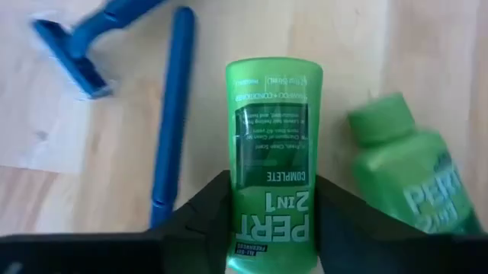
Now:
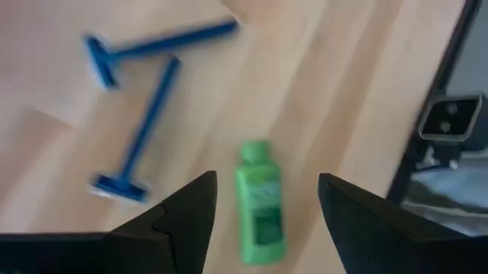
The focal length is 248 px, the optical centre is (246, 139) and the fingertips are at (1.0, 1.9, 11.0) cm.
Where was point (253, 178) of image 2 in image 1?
[408, 171]
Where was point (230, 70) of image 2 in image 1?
out of view
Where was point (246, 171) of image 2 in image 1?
[381, 159]
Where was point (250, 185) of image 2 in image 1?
[407, 188]
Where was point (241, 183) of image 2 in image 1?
[381, 188]
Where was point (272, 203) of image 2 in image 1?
[463, 211]
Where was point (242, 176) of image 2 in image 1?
[379, 173]
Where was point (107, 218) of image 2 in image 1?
out of view
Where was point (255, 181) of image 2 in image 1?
[416, 176]
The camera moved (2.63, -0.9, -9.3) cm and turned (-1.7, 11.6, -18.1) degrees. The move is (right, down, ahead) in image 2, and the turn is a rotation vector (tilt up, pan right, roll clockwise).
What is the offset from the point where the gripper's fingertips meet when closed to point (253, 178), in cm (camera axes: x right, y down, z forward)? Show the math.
Match in image 1: (408, 171)
Lens distortion: small
Corrected for the turn = (408, 171) rotated by (1.7, -11.6, 18.1) degrees = (330, 197)
Shift in x = 330 - 253 = 77 px
Pixels from centre = 330 - 246 = 84 px
Depth = (focal length · move right - pixels from centre · move ahead) / shift = (248 · 2.63 - 84 · (-9.3)) / 77 = (652.24 - (-781.2)) / 77 = 1433.44 / 77 = 18.6 cm
Right of the camera = (x - centre x) · depth / focal length = (253 - 246) · 18.6 / 248 = 0.5 cm
Down from the camera = (y - centre y) · depth / focal length = (178 - 139) · 18.6 / 248 = 2.9 cm
From the fingertips = (right, down, depth) - fingertips = (0.5, 2.9, 18.6) - (1.0, 1.9, 11.0) = (-0.5, 1.0, 7.6) cm
Between the fingers? no
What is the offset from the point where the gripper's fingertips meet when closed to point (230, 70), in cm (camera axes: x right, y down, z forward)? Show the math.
Match in image 1: out of view, so can't triangulate
Estimated depth ≈ 21.4 cm
Right of the camera = (x - centre x) · depth / focal length = (230 - 246) · 21.4 / 248 = -1.4 cm
Down from the camera = (y - centre y) · depth / focal length = (70 - 139) · 21.4 / 248 = -6.0 cm
From the fingertips = (right, down, depth) - fingertips = (-1.4, -6.0, 21.4) - (1.0, 1.9, 11.0) = (-2.4, -7.9, 10.4) cm
Between the fingers? no
